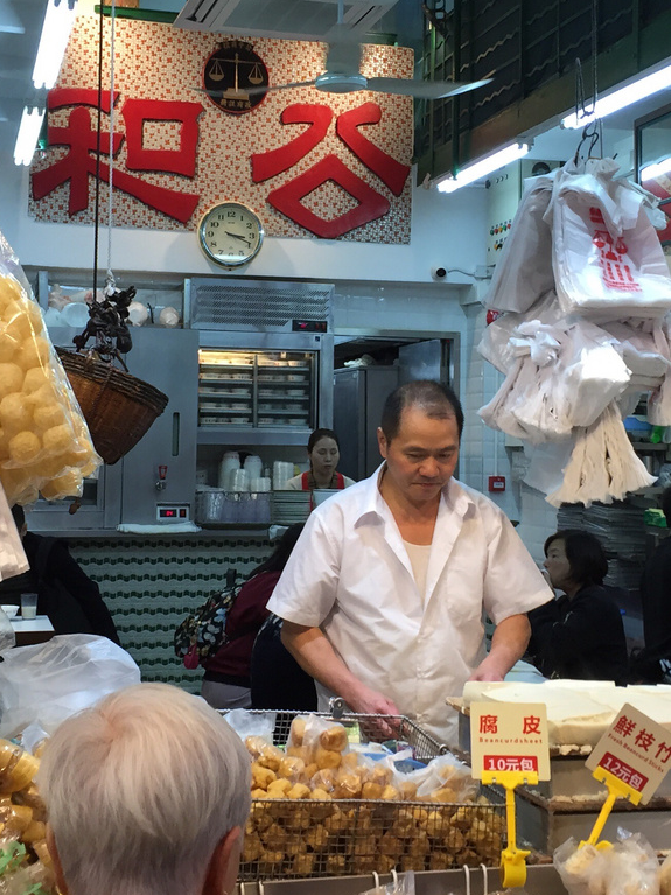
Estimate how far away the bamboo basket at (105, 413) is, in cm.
315.2
